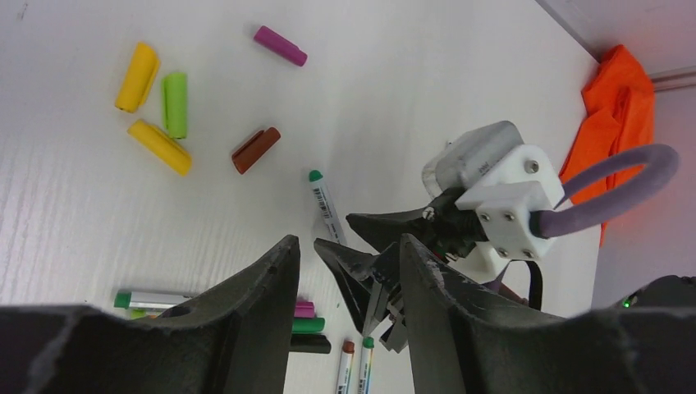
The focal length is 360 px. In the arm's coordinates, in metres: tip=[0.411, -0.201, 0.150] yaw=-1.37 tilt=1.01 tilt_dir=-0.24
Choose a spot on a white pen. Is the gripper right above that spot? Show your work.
White pen: pixel (320, 189)
Going straight down, the gripper lands at: (245, 223)
Offset right in the image ≈ 0.058 m
Offset up in the image ≈ 0.026 m
Image right, in the arm's axes = (cos(yaw), sin(yaw)) = (cos(-1.37), sin(-1.37)) = (0.199, -0.980)
Image up, in the arm's axes = (-sin(yaw), cos(yaw)) = (0.980, 0.199)
Move = offset right × image right + offset up × image up = 0.058 × (0.199, -0.980) + 0.026 × (0.980, 0.199) = (0.037, -0.052) m
Goal = tip + move = (0.411, -0.201) + (0.037, -0.052) = (0.448, -0.253) m
Length of the move = √(0.037² + (-0.052)²) = 0.064 m
Lined up (within 0.02 m)? 0.064 ≥ 0.02, so no
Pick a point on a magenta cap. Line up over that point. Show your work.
Magenta cap: pixel (267, 37)
Going straight down, the gripper lands at: (245, 223)
Offset right in the image ≈ 0.011 m
Offset up in the image ≈ 0.135 m
Image right, in the arm's axes = (cos(yaw), sin(yaw)) = (cos(-1.37), sin(-1.37)) = (0.199, -0.980)
Image up, in the arm's axes = (-sin(yaw), cos(yaw)) = (0.980, 0.199)
Move = offset right × image right + offset up × image up = 0.011 × (0.199, -0.980) + 0.135 × (0.980, 0.199) = (0.134, 0.016) m
Goal = tip + move = (0.411, -0.201) + (0.134, 0.016) = (0.545, -0.185) m
Length of the move = √(0.134² + 0.016²) = 0.135 m
Already lined up (within 0.02 m)? 0.135 ≥ 0.02, so no
